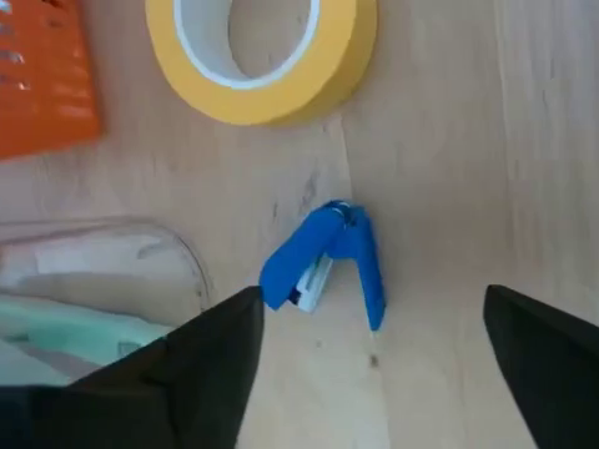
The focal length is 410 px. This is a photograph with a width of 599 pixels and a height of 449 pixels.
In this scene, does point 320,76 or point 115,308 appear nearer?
point 320,76

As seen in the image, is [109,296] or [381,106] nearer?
[381,106]

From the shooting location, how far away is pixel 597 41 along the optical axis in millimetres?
97

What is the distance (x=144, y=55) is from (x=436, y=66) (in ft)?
0.337

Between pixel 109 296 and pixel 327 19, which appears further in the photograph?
pixel 109 296

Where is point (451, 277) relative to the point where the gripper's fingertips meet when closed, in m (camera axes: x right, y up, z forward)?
(0.028, 0.004, 0.015)

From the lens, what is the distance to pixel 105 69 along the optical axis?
15.8cm

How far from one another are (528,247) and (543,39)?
2.26 inches

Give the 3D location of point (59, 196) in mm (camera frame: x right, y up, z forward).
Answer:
(-102, 12, 180)

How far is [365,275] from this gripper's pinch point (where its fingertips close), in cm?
1.7

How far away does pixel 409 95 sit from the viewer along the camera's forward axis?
11.8 centimetres

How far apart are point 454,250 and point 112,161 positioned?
13.3 cm

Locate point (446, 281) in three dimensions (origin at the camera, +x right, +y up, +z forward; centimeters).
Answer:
(4.7, -1.8, 12.4)

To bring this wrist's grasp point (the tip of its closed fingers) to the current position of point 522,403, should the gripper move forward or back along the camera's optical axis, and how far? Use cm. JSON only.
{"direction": "back", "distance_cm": 2.3}

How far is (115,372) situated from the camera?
2.54 inches

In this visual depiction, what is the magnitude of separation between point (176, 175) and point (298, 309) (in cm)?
6.8

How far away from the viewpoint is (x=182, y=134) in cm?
15.1

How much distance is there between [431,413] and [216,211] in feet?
0.343

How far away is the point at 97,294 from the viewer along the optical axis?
18.4 cm

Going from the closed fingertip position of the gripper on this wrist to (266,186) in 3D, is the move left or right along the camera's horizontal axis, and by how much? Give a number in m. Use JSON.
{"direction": "left", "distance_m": 0.031}

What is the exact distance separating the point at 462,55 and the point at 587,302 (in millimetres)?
80

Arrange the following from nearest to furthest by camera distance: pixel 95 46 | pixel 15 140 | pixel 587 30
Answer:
1. pixel 587 30
2. pixel 15 140
3. pixel 95 46

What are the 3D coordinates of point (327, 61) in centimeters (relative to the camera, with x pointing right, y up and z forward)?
(0.7, 4.1, 10.3)

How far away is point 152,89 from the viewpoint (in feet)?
0.498

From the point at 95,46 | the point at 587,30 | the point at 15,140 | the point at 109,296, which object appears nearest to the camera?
the point at 587,30

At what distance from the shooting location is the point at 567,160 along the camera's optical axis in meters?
0.105

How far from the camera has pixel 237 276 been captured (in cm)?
15.4
